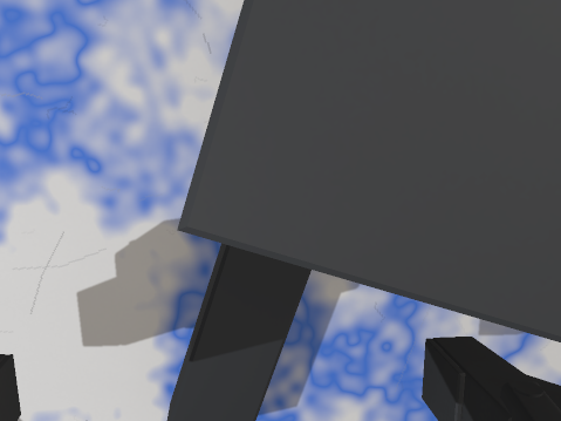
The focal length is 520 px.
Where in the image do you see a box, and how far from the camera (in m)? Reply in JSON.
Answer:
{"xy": [487, 140], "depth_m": 0.048}

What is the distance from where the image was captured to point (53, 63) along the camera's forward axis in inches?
4.72

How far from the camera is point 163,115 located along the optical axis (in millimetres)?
125

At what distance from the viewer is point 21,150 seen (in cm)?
12.3

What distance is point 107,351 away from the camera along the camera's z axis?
13.5 centimetres

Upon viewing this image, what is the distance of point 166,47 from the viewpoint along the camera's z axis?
0.122 meters

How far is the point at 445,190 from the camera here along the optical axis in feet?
0.159

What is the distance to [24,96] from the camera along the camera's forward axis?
12.0cm

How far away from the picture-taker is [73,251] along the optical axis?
12.9cm

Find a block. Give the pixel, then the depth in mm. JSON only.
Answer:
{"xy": [234, 348], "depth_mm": 121}
